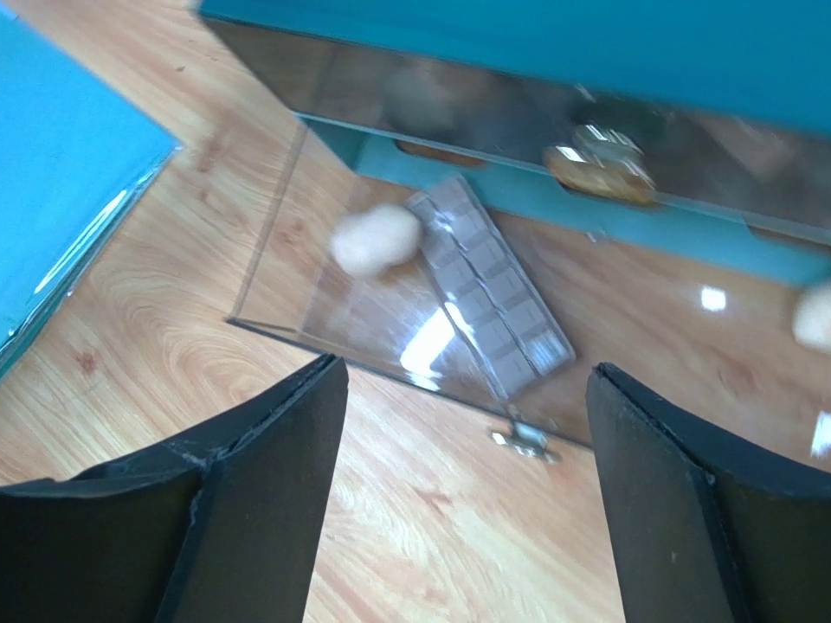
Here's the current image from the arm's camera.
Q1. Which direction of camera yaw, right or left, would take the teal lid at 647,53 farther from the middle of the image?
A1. left

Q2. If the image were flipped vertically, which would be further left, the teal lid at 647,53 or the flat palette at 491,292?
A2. the flat palette

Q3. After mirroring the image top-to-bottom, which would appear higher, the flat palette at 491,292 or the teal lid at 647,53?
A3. the flat palette

